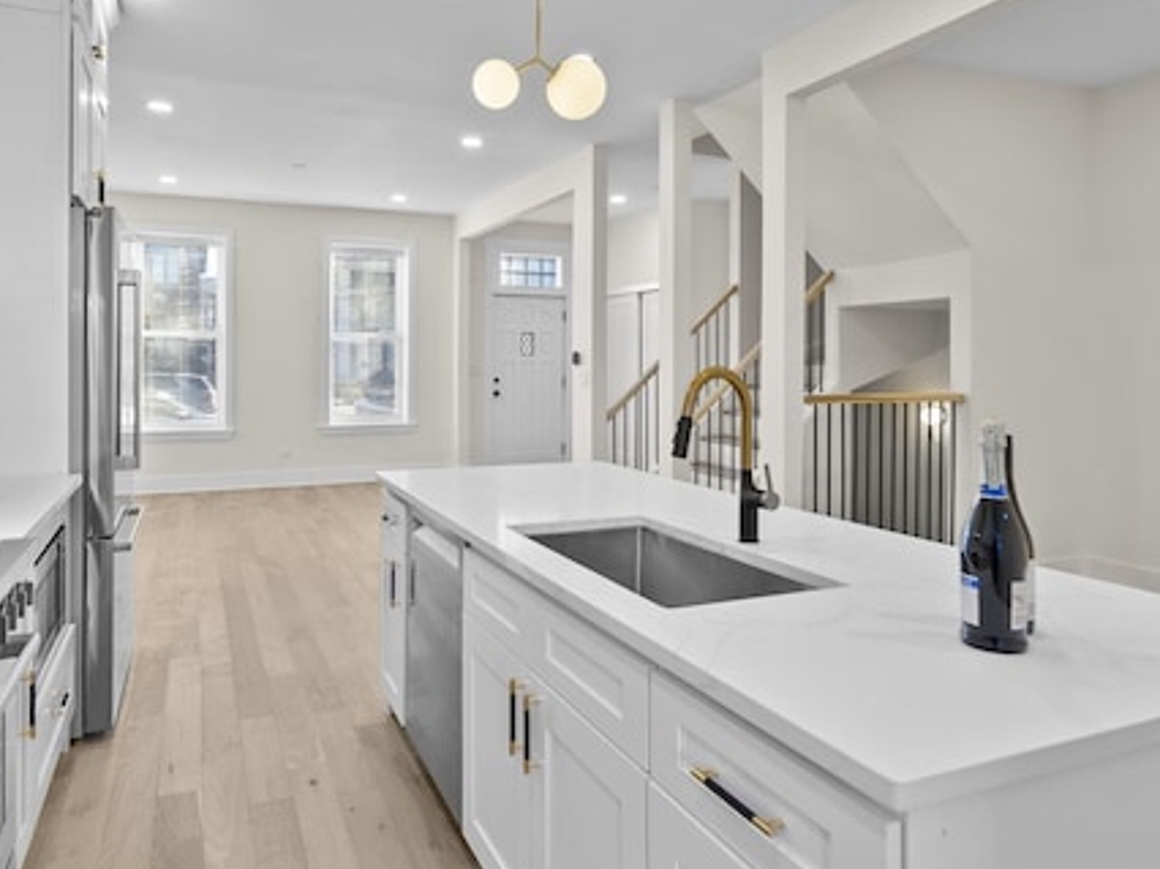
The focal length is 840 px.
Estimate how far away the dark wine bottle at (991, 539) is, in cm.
111.7
